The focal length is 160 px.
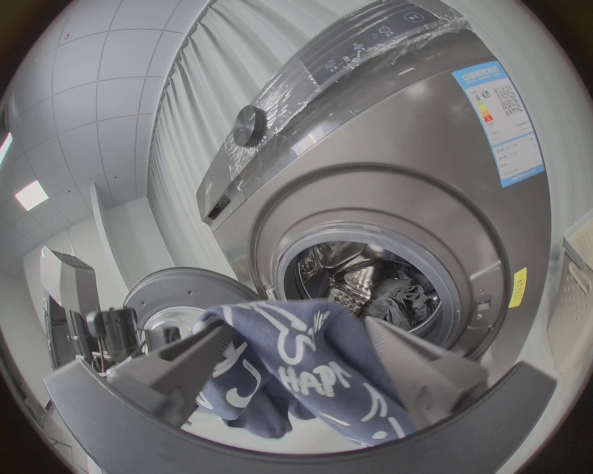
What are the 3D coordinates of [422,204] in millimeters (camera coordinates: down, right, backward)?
(-33, 126, -134)

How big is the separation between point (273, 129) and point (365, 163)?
4.75 inches

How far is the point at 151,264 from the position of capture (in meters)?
2.429

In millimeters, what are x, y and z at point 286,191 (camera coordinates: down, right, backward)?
(-62, -14, -216)

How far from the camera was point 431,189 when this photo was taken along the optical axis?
122 mm

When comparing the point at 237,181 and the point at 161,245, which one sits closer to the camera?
the point at 237,181

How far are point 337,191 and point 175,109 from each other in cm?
217.0

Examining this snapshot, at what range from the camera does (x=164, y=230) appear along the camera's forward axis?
2559 millimetres

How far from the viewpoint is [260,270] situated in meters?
0.346

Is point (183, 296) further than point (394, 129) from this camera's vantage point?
Yes

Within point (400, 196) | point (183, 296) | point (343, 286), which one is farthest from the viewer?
point (343, 286)

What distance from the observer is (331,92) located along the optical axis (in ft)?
0.409

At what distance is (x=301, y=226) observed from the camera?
235 mm

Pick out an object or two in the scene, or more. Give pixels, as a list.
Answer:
- cloth [309, 358]

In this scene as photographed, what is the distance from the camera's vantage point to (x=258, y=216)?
0.267 meters

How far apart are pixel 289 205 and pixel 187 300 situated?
0.293 metres

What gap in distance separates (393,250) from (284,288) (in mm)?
217

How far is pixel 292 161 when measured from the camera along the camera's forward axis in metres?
0.187
